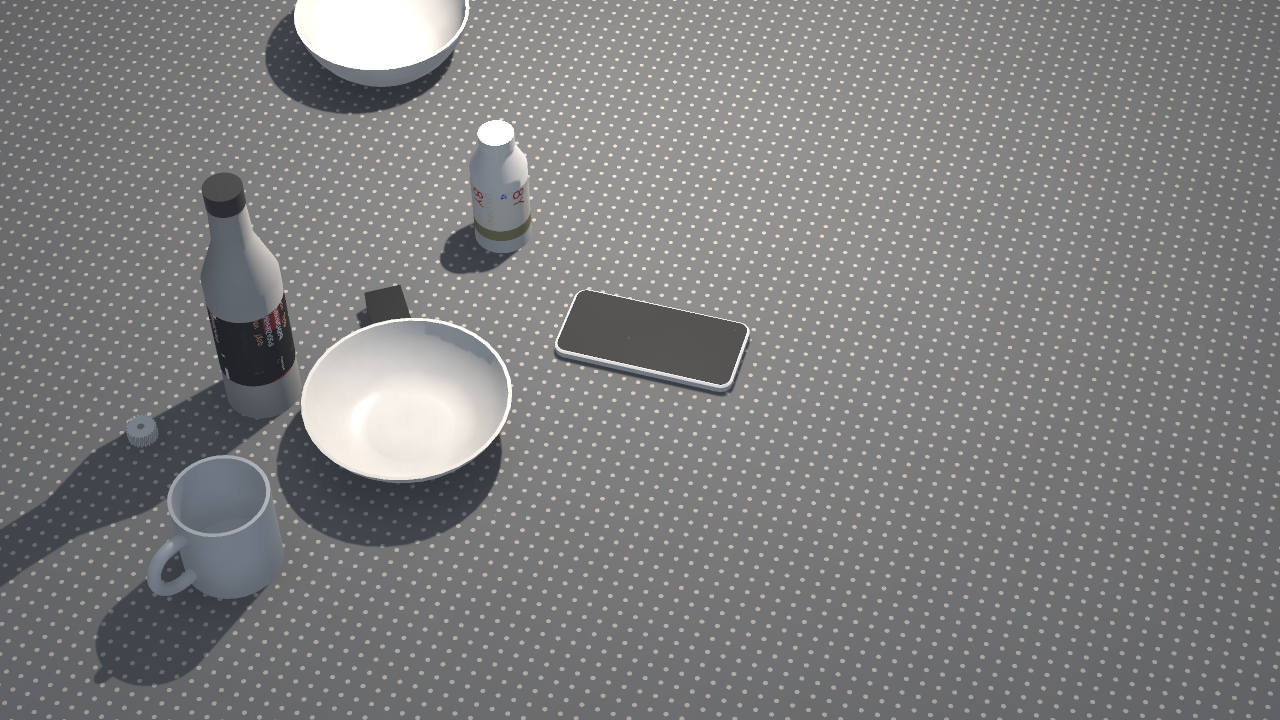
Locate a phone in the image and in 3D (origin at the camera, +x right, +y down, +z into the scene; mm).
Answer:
[653,340], at (11, -16, 1853)

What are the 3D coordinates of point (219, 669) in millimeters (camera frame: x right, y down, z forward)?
(-307, 226, 1659)

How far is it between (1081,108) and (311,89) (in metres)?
0.696

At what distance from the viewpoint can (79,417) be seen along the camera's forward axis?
1815 mm

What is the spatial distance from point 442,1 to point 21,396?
1.798 ft

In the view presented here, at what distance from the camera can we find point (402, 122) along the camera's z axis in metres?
2.034

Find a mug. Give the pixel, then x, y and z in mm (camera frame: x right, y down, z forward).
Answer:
(221, 509), at (-320, 114, 1732)

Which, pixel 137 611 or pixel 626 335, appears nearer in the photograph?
pixel 137 611

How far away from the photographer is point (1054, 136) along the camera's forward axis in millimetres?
2017

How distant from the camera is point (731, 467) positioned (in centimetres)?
177.8

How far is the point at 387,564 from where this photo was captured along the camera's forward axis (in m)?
1.719

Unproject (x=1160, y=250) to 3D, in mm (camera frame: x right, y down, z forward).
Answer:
(442, -93, 1926)

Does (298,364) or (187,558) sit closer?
(187,558)

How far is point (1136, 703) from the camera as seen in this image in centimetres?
163.5

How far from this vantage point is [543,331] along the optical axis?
6.139 feet

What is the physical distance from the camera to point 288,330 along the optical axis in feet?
5.810

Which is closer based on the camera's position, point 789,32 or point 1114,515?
point 1114,515

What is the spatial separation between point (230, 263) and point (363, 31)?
1.569 feet

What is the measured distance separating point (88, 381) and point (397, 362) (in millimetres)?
252
